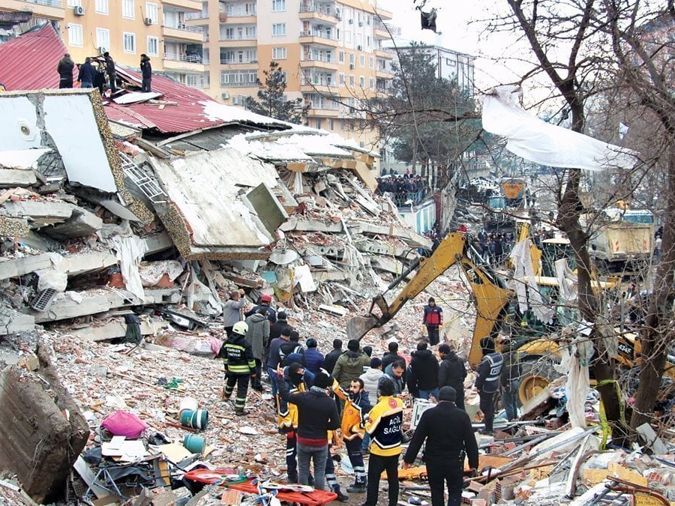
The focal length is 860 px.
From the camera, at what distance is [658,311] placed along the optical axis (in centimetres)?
807

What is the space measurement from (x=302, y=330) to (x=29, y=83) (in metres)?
10.7

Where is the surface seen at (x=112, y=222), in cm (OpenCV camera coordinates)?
(-409, -56, 1572)

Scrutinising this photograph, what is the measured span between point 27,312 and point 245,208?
242 inches

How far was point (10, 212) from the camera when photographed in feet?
44.3

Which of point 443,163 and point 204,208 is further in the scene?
point 204,208

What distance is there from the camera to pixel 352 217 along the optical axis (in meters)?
23.4

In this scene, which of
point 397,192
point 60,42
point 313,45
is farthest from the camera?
point 313,45

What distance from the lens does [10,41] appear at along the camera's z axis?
25213 mm

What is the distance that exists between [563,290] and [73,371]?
6.73 metres

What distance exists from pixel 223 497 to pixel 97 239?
7.76 m

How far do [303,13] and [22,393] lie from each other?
52840 mm

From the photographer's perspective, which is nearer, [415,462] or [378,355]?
[415,462]

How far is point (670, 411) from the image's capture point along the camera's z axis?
10.3 metres

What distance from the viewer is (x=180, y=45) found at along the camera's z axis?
50790 millimetres

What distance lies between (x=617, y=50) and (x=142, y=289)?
32.2 ft

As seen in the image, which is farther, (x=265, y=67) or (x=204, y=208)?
(x=265, y=67)

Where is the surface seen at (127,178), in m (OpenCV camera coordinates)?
(-4.02, -1.43, 16.53)

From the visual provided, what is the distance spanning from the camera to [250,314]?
44.7 feet

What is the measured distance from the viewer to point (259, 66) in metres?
61.0

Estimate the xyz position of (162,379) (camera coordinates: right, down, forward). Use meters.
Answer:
(-2.53, 1.83, 12.51)

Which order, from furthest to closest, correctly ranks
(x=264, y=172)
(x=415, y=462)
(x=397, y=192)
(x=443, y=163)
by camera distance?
(x=397, y=192) → (x=264, y=172) → (x=415, y=462) → (x=443, y=163)

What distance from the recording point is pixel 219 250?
1683cm
